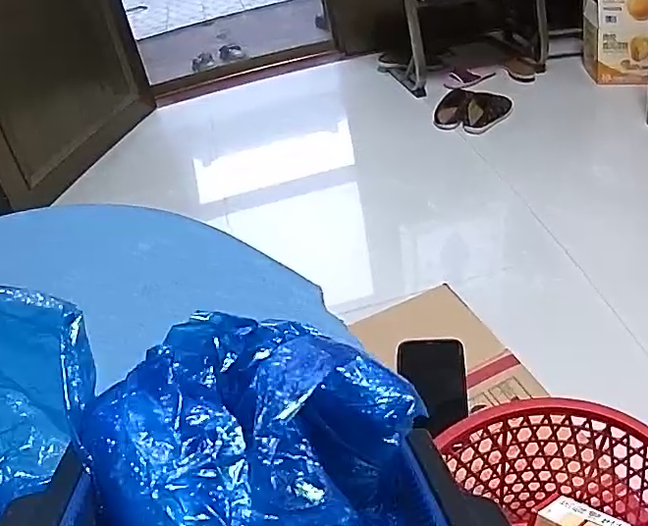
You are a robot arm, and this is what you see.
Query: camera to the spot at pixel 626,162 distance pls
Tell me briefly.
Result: 1.65 m or so.
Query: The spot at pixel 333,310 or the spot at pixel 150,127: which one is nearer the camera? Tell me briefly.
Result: Pretty sure it's the spot at pixel 333,310.
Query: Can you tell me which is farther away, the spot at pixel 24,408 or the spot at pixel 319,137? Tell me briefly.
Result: The more distant is the spot at pixel 319,137.
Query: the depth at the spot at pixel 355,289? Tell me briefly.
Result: It's 1.40 m away.
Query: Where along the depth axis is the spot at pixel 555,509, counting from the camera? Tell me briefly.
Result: Depth: 0.43 m.
